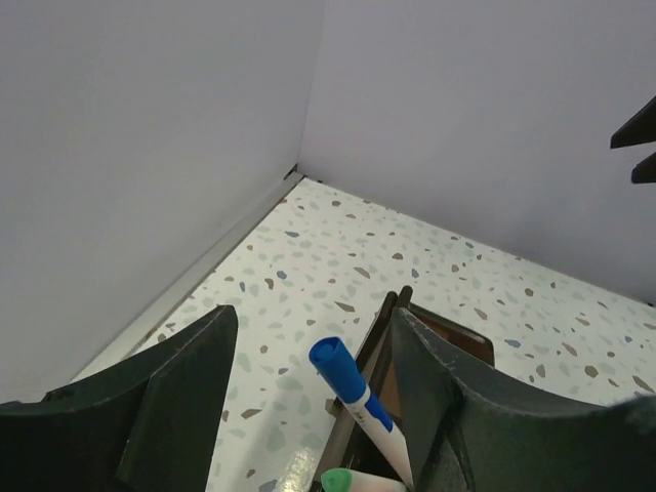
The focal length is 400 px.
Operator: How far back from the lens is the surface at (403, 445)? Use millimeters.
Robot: It's roughly 208 mm from the lens.
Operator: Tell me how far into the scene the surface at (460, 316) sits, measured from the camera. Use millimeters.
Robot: Roughly 521 mm.
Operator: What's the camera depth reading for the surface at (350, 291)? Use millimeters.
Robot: The depth is 513 mm.
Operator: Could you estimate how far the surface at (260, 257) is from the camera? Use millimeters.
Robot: About 526 mm from the camera.
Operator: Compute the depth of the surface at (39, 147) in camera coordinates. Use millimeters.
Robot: 255 mm, roughly.
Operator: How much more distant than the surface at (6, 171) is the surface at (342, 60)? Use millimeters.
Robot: Roughly 412 mm farther from the camera.
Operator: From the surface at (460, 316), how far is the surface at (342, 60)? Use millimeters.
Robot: It's about 444 mm.
